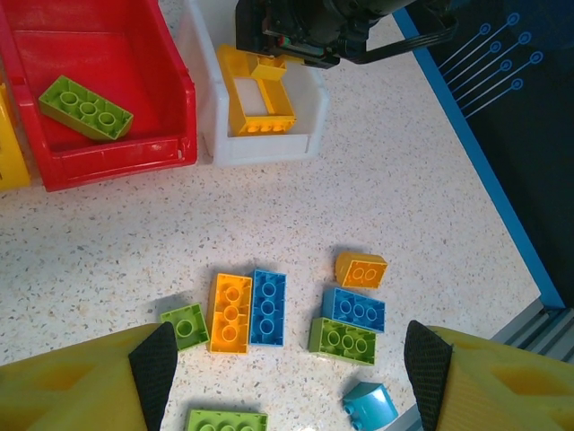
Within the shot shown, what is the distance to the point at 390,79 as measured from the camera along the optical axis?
560 mm

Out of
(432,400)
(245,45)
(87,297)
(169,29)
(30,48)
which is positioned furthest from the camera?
(169,29)

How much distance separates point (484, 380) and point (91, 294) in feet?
0.92

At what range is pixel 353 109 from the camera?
19.34 inches

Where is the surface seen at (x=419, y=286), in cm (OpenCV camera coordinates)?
(16.3, 8.8, 42.8)

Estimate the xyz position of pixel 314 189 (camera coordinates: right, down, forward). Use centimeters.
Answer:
(3.2, -3.0, 40.8)

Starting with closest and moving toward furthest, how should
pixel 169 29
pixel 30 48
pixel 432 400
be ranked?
pixel 432 400 → pixel 30 48 → pixel 169 29

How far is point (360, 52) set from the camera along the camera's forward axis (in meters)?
0.29

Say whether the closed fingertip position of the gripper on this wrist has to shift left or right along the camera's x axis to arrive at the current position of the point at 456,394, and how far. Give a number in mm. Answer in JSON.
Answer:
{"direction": "right", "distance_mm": 32}

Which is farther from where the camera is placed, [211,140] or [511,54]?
[511,54]

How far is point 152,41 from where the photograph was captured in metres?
0.30

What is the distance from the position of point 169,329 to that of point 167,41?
27.3cm

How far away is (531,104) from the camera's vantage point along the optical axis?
0.55 m

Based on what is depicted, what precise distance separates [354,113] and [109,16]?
12.29 inches

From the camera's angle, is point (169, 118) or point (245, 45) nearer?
point (245, 45)

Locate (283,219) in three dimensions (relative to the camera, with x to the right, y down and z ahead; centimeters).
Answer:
(-0.3, 0.5, 37.3)

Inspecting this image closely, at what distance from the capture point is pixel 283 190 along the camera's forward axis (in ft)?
1.27

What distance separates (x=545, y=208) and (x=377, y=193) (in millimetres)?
329

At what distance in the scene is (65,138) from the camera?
0.969 ft

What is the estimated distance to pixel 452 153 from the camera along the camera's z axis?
566 millimetres

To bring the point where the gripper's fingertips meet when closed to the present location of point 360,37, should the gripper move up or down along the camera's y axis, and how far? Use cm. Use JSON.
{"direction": "up", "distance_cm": 17.3}

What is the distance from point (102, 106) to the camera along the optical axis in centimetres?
30.6

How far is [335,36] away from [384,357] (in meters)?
0.31

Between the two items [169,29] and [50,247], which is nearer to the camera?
[50,247]

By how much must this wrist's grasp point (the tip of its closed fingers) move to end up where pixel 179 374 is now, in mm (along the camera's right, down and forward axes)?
(-87, 93, 183)

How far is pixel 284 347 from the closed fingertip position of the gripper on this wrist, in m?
0.25

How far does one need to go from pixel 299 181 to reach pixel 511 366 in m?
0.34
